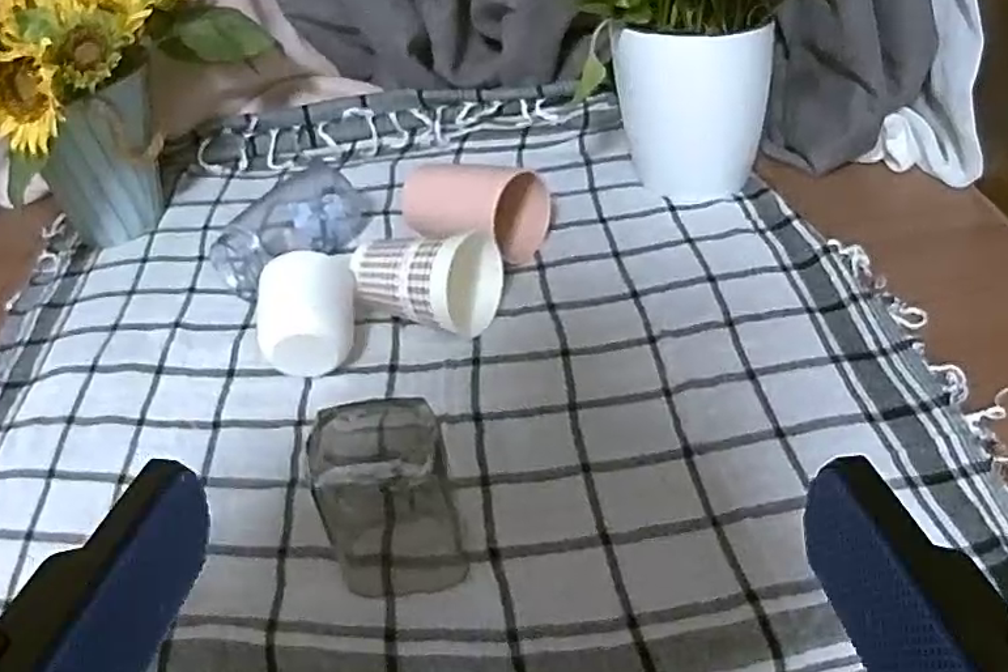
[INFO] which farther the pink cup at pixel (480, 211) or the checked cloth at pixel (626, 394): The pink cup
[INFO] 3D dist the sunflower vase at pixel (102, 131) to the white cup at pixel (303, 309): 30.4 cm
[INFO] shallower of the white plant pot at pixel (688, 119) and the patterned paper cup at pixel (432, 279): The patterned paper cup
